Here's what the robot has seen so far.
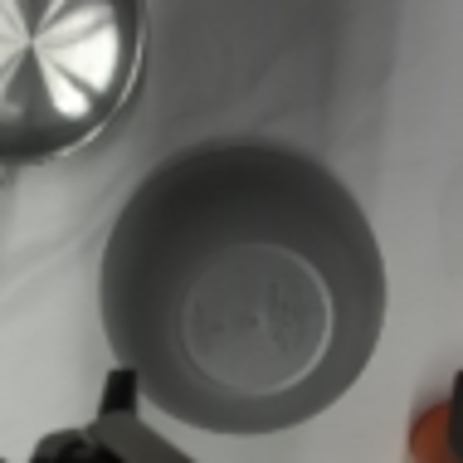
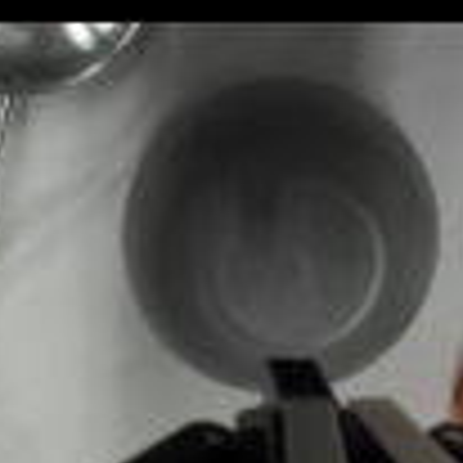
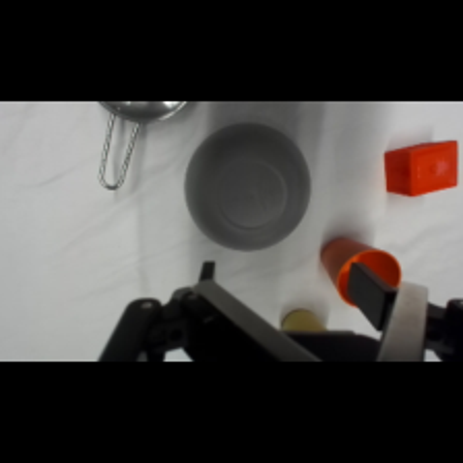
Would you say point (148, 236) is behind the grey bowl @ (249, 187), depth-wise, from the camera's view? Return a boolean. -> true
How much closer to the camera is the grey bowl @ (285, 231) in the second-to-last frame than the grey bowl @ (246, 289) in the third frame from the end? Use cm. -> 5.2
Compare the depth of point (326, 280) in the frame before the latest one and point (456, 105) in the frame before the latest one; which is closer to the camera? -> point (326, 280) in the frame before the latest one
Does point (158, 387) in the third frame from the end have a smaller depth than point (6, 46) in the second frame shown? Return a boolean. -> false
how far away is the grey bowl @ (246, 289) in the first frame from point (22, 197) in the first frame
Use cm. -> 15.0
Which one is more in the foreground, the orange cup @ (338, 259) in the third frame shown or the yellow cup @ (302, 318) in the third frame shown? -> orange cup
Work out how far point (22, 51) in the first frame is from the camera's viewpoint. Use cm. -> 33.9
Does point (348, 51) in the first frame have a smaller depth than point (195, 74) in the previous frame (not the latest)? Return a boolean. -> false
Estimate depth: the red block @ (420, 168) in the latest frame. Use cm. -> 30.9
